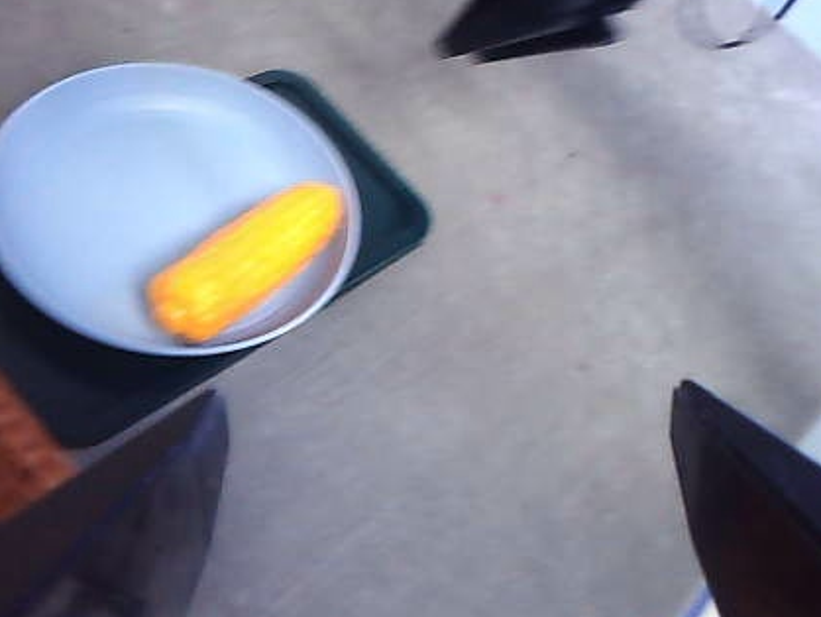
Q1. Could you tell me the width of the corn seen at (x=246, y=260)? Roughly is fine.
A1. 5 cm

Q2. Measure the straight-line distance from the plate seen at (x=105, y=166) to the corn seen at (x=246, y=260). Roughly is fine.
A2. 12 cm

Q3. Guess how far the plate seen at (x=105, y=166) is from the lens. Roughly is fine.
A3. 54 cm

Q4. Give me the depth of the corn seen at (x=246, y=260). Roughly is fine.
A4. 50 cm

